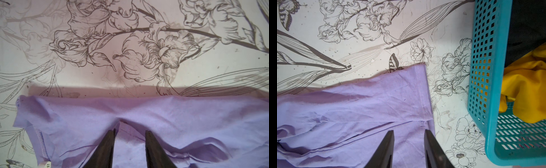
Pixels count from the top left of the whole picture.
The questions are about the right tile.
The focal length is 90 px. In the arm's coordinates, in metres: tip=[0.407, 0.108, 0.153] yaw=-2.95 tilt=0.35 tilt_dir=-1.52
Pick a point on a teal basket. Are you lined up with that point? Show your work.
Teal basket: pixel (487, 72)
Going straight down, the gripper lands at: (407, 96)
Error right in the picture ≈ 0.136 m
Error up in the picture ≈ 0.059 m
Picture right, in the arm's axes = (cos(yaw), sin(yaw)) = (cos(-2.95), sin(-2.95)) = (-0.982, -0.190)
Picture up, in the arm's axes = (-sin(yaw), cos(yaw)) = (0.190, -0.982)
Move = error right × picture right + error up × picture up = 0.136 × (-0.982, -0.190) + 0.059 × (0.190, -0.982) = (-0.122, -0.084) m
Goal = tip + move = (0.407, 0.108) + (-0.122, -0.084) = (0.285, 0.024) m
Length of the move = √((-0.122)² + (-0.084)²) = 0.148 m
Lined up (within 0.02 m)? 0.148 ≥ 0.02, so no
